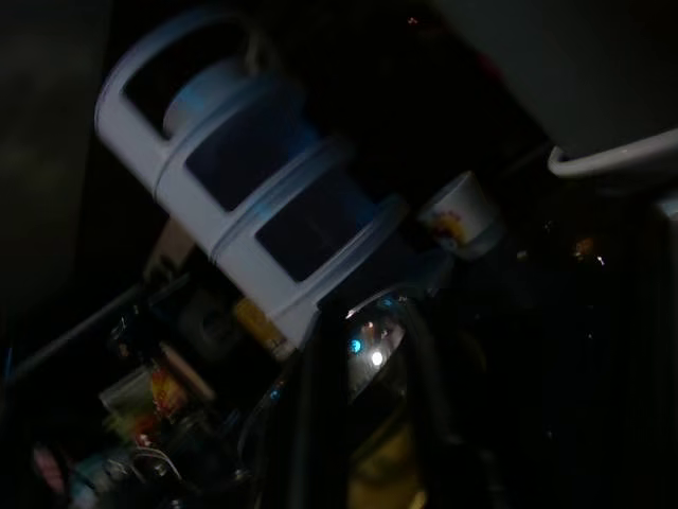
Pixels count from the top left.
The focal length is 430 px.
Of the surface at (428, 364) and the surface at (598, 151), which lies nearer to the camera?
the surface at (428, 364)
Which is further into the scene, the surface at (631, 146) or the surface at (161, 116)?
the surface at (161, 116)
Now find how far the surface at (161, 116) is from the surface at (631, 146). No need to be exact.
473 mm
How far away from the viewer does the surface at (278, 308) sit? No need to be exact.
489 mm
